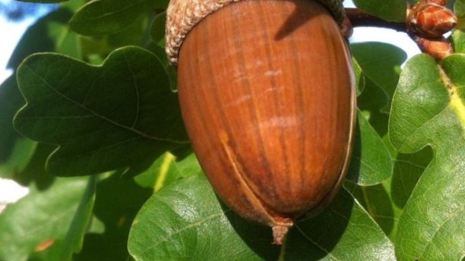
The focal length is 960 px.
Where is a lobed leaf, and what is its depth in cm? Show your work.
Position in the image: (100, 110)
Edges: (27, 103), (180, 117)
Span in pixels = sqrt((180 - 27)^2 + (117 - 103)^2) = 154 px
Real span ≈ 1.9 cm
Distance from the camera = focal length * real span / span in pixels = 960 * 1.9 / 154 = 11.8 cm
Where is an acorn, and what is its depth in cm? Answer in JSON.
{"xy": [263, 84], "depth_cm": 9.9}
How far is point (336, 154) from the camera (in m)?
0.099
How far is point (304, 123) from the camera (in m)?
0.098
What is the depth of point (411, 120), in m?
0.111
